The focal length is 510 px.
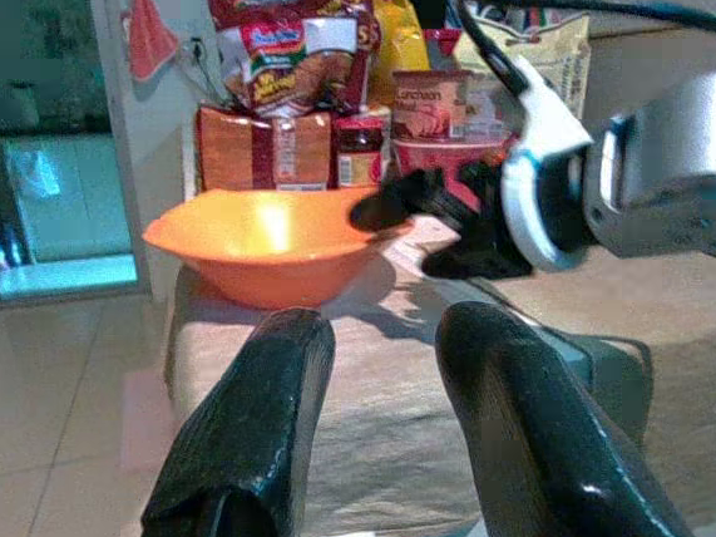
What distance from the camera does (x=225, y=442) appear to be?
60 millimetres

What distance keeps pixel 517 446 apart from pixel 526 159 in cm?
19.0

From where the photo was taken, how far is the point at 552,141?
0.237 meters

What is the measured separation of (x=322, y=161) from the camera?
0.633m

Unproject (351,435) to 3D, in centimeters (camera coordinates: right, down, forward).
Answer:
(-0.3, 8.1, 24.3)

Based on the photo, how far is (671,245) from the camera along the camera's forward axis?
0.695ft

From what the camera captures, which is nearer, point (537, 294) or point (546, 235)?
point (546, 235)

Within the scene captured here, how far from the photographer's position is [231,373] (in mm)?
72

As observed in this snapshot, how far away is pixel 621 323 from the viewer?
1.064 ft

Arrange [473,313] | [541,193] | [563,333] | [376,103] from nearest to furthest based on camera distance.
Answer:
[473,313] → [541,193] → [563,333] → [376,103]

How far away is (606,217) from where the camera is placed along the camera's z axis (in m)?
0.207

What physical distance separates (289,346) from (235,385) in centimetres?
1.2

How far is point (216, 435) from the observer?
61 mm

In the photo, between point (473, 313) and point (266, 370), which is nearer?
point (266, 370)

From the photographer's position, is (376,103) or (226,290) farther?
(376,103)

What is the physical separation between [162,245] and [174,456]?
264mm

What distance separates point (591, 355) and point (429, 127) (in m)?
0.379

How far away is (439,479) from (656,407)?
6.16 inches

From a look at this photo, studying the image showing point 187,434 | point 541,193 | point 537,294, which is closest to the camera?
point 187,434

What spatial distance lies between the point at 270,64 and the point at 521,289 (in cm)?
39.4

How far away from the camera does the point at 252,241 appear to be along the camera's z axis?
0.407 metres

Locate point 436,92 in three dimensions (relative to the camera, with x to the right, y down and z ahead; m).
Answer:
(0.090, -0.200, 0.584)

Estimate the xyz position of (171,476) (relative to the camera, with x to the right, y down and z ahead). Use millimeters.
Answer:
(-22, 25, 59)
